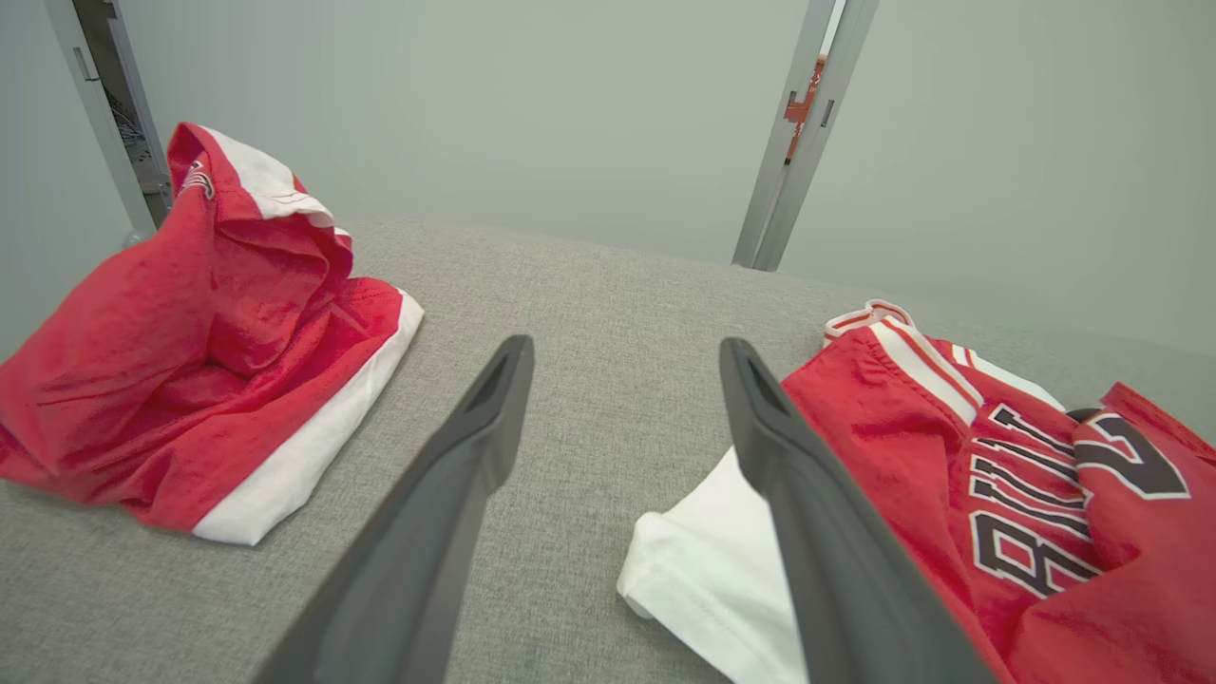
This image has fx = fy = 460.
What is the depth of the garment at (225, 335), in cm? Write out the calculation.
Real span ≈ 15.0 cm
Edges: (100, 503), (322, 206)
Apparent span = √((322 − 100)² + (503 − 206)²) = 371 px
Depth = focal length × real span / apparent span = 460 × 15.0 / 371 = 18.6 cm
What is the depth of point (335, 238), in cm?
23.7
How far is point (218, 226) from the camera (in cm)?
18.7
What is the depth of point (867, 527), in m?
0.062
